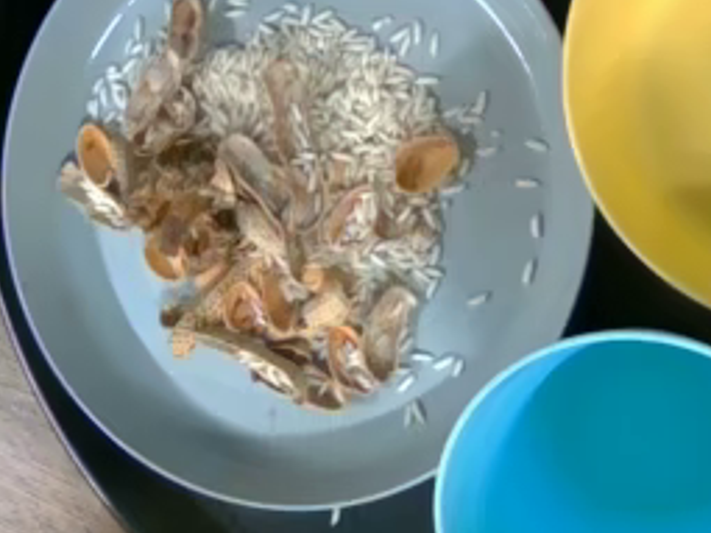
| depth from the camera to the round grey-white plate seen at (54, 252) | 29.9 centimeters |
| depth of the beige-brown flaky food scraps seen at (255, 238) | 26.7 centimeters |
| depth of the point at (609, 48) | 22.6 centimeters |
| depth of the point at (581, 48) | 21.4 centimeters |
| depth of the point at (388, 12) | 26.7 centimeters |
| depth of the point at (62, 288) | 29.9 centimeters |
